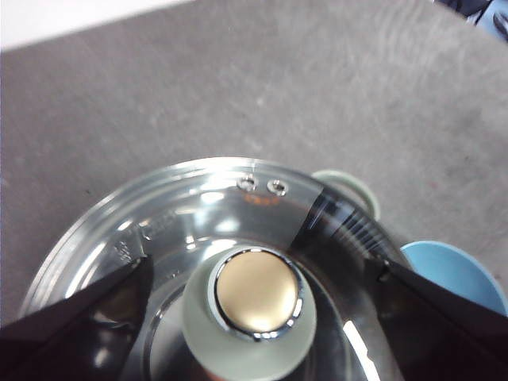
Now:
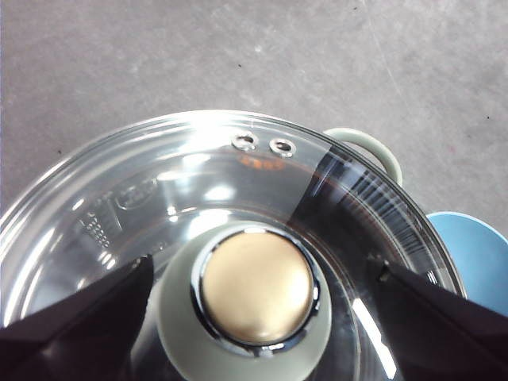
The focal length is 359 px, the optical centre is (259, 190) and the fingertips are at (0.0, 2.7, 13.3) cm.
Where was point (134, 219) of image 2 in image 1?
[155, 247]
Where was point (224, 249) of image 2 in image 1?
[233, 262]
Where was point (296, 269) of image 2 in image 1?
[286, 279]
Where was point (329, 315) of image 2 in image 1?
[313, 317]
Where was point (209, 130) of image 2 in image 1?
[218, 174]
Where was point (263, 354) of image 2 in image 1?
[261, 339]
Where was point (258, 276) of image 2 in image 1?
[257, 283]
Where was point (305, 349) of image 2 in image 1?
[293, 340]
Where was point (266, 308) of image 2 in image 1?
[263, 306]
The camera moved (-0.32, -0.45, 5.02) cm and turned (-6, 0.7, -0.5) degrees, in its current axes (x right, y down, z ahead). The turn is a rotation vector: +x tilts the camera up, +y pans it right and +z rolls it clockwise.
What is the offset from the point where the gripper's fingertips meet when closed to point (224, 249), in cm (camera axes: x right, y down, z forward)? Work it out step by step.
Match in image 1: (233, 262)
Lens distortion: small
Corrected for the turn = (233, 262) rotated by (6, -0.7, 0.5) degrees = (229, 223)
Shift in y = 223 - 249 = -26 px
Pixels from centre = 223 - 190 = 33 px
Depth = (focal length · move down - pixels from centre · move ahead) / shift = (359 · (-0.45) - 33 · 5.02) / (-26) = (-161.55 - 165.66) / (-26) = -327.21 / (-26) = 12.6 cm
Right of the camera = (x - centre x) · depth / focal length = (224 - 259) · 12.6 / 359 = -1.2 cm
Down from the camera = (y - centre y) · depth / focal length = (249 - 190) · 12.6 / 359 = 2.1 cm
From the fingertips = (right, down, depth) - fingertips = (-1.2, 2.1, 12.6) - (0.0, 2.7, 13.3) = (-1.2, -0.6, -0.7) cm
Between the fingers? yes
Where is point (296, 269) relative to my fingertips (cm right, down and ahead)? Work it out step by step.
Match in image 1: (286, 279)
Lens distortion: small
Corrected for the turn = (286, 279) rotated by (6, -0.7, 0.5) degrees = (280, 240)
Shift in y = 240 - 269 = -29 px
Pixels from centre = 240 - 190 = 50 px
Depth = (focal length · move down - pixels from centre · move ahead) / shift = (359 · (-0.45) - 50 · 5.02) / (-29) = (-161.55 - 251) / (-29) = -412.55 / (-29) = 14.2 cm
Right of the camera = (x - centre x) · depth / focal length = (296 - 259) · 14.2 / 359 = 1.5 cm
Down from the camera = (y - centre y) · depth / focal length = (269 - 190) · 14.2 / 359 = 3.1 cm
From the fingertips = (right, down, depth) - fingertips = (1.5, 3.1, 14.2) - (0.0, 2.7, 13.3) = (1.5, 0.4, 0.9) cm
Between the fingers? maybe
